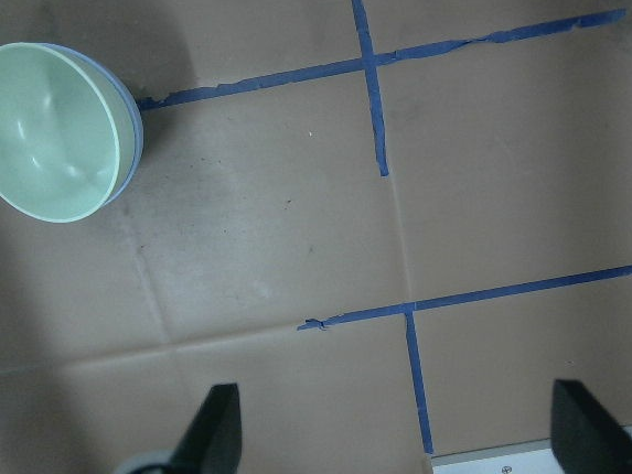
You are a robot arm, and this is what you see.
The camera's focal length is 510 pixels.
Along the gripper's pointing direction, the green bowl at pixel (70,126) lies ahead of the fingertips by 288 mm.
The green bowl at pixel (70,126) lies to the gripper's left.
